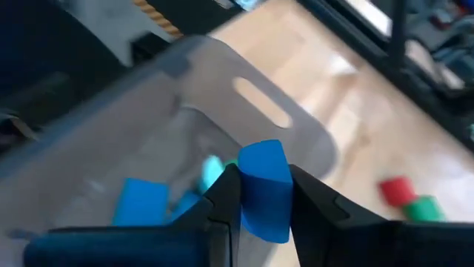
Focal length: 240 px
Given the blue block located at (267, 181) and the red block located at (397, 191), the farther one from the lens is the red block.
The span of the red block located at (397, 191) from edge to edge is 3.4 cm.
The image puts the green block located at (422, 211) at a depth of 27.5 cm.
